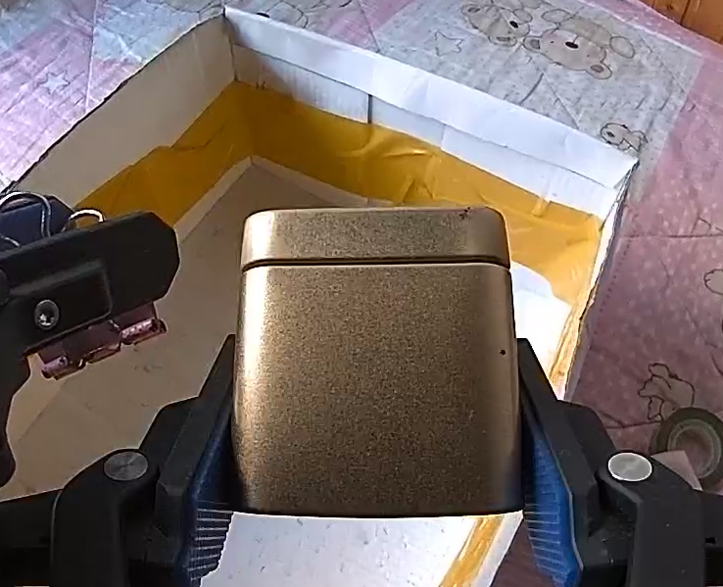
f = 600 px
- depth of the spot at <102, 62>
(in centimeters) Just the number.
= 44.4
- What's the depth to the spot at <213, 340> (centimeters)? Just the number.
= 32.0
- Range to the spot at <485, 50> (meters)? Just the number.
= 0.450
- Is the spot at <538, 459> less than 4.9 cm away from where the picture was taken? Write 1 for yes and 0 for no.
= 0
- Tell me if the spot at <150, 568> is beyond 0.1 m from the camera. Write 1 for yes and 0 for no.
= 0
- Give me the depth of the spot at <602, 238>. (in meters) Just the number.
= 0.236
